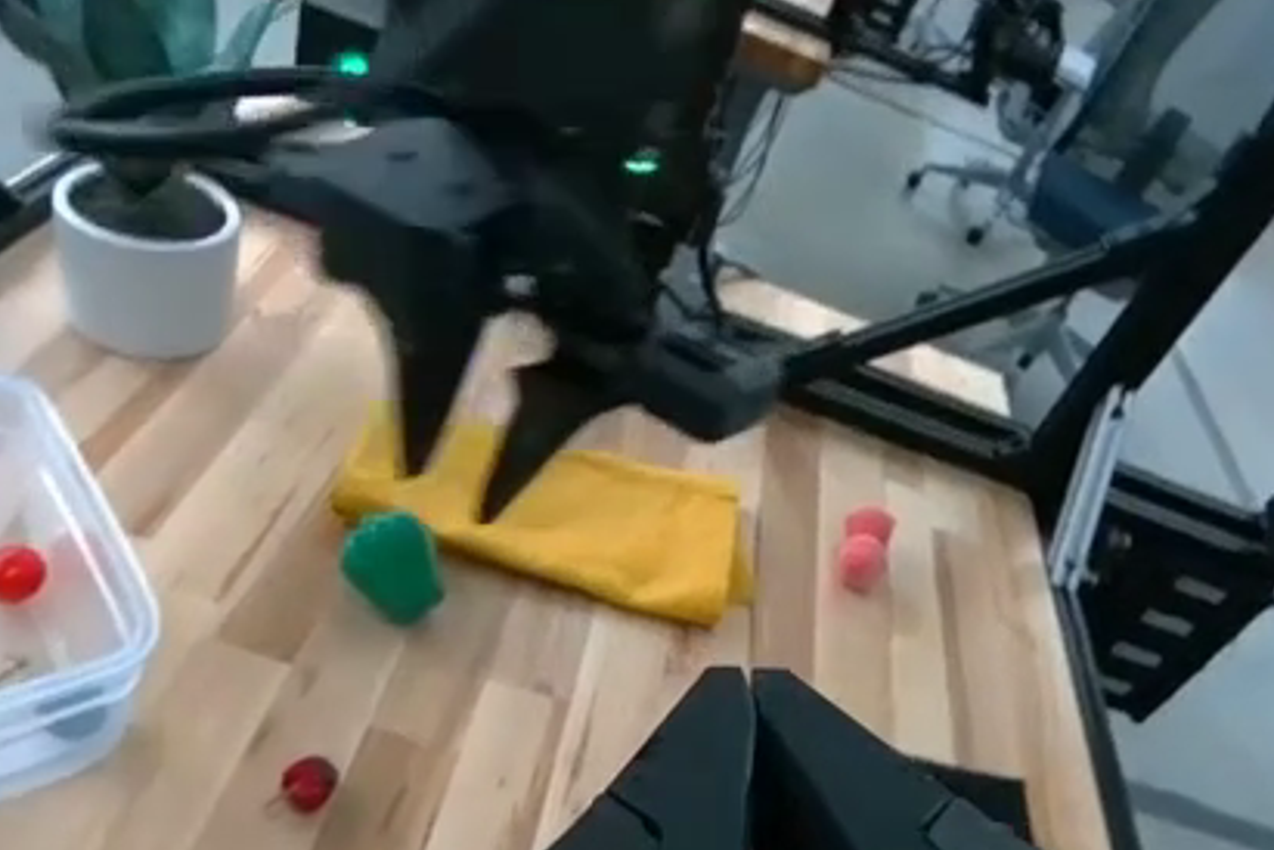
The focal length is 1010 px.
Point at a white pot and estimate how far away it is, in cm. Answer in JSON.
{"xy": [150, 255], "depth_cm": 53.9}
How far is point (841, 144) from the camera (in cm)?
369.5
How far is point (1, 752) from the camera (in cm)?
35.5
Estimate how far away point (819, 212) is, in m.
3.178
